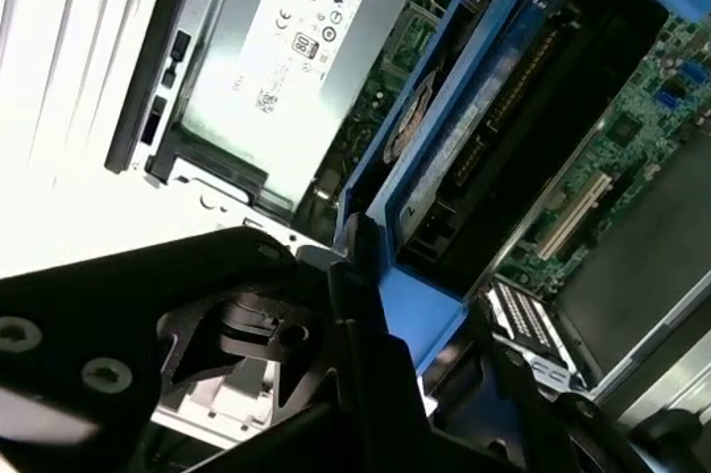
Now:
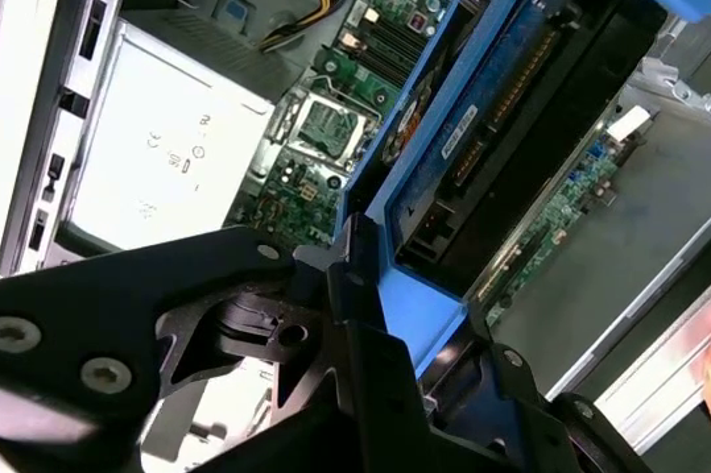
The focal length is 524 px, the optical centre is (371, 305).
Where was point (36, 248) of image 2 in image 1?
[148, 142]
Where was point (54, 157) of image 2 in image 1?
[180, 35]
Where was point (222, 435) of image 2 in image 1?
hidden
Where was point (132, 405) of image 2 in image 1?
on the gripper
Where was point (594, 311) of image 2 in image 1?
out of view
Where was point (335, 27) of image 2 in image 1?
out of view
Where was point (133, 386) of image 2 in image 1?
on the gripper
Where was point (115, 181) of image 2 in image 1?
[237, 67]
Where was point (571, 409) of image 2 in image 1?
on the gripper
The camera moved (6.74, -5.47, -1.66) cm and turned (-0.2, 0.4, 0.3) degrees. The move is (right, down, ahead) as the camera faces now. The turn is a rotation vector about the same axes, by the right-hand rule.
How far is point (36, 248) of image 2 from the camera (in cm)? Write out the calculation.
In image 1: (148, 142)
Lens distortion: small
Corrected for the turn = (148, 142) rotated by (0.2, -0.4, -0.3) degrees = (143, 141)
Shift in x = 143 - 36 = 107 px
Pixels from centre = 143 - 371 = -228 px
Depth = (focal length × move right - pixels from centre × move ahead) / shift = (524 × 6.74 - (-228) × (-1.66)) / 107 = (3531.76 - 378.48) / 107 = 3153.28 / 107 = 29.5 cm
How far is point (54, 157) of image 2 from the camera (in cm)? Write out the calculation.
In image 1: (180, 35)
Lens distortion: small
Corrected for the turn = (180, 35) rotated by (0.2, -0.4, -0.3) degrees = (174, 33)
Shift in y = 33 - 157 = -124 px
Pixels from centre = 33 - 305 = -272 px
Depth = (focal length × move down - pixels from centre × move ahead) / shift = (524 × (-5.47) - (-272) × (-1.66)) / (-124) = (-2866.28 - 451.52) / (-124) = -3317.8 / (-124) = 26.8 cm
